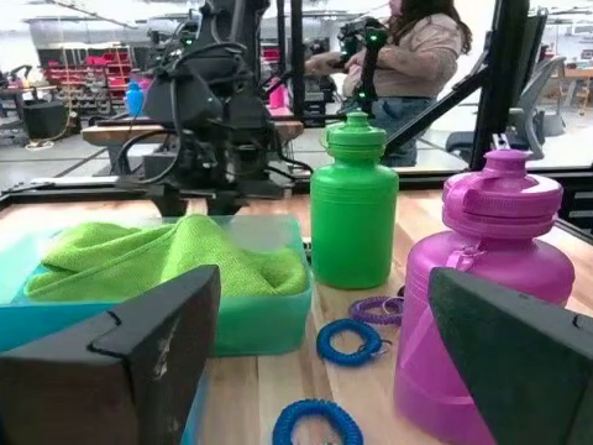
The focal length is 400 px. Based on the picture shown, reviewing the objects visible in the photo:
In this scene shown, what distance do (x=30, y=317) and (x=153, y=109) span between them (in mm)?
257

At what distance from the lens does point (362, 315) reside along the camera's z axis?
0.38m

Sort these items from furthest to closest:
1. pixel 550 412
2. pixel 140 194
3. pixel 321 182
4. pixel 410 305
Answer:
1. pixel 140 194
2. pixel 321 182
3. pixel 410 305
4. pixel 550 412

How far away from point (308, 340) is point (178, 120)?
0.868 ft

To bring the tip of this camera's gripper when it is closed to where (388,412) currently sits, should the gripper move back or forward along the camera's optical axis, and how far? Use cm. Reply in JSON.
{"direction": "forward", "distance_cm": 16.9}

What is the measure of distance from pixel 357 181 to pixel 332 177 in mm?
25

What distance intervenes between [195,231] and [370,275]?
7.26 inches

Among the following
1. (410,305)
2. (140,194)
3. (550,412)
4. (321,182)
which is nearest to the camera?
(550,412)

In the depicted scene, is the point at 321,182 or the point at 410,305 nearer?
the point at 410,305

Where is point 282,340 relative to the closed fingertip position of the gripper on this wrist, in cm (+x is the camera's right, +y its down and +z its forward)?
(-1.8, 7.5, 21.2)

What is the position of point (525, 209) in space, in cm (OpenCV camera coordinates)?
(11.3, -0.6, 19.9)

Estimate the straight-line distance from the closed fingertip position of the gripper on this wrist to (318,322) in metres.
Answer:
0.28

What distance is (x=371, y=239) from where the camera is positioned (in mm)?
405

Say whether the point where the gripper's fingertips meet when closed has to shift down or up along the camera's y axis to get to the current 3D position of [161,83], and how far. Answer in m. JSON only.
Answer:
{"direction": "up", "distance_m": 0.176}

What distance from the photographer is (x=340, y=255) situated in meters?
0.41

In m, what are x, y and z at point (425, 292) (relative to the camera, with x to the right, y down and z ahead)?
(0.074, 0.040, 0.231)

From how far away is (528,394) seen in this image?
71mm

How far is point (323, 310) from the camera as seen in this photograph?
1.288 feet

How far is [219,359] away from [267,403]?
0.06 meters

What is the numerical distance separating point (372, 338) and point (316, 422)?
0.317ft

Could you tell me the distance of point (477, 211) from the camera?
0.686 feet

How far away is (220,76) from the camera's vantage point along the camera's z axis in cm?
47.7

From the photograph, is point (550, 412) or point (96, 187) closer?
point (550, 412)

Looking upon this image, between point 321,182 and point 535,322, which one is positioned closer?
point 535,322

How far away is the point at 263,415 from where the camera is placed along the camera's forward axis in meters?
0.27

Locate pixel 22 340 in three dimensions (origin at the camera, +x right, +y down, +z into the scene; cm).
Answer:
(-20.1, 8.7, 28.3)

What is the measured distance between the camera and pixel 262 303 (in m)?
0.30
